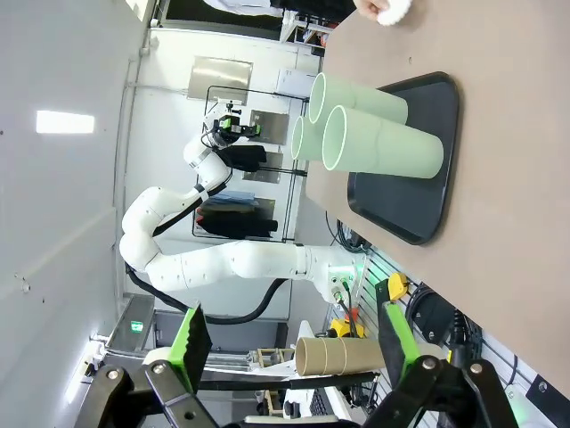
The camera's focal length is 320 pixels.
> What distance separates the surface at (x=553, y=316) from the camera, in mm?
approx. 223mm
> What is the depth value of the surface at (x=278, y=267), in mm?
approx. 924mm
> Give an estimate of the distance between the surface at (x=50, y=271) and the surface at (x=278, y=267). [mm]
approx. 2390mm
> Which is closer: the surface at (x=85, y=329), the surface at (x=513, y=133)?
the surface at (x=513, y=133)
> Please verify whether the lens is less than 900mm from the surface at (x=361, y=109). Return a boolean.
true
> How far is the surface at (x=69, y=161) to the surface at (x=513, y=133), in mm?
approx. 3102mm
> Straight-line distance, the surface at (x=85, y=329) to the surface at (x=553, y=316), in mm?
approx. 3837mm
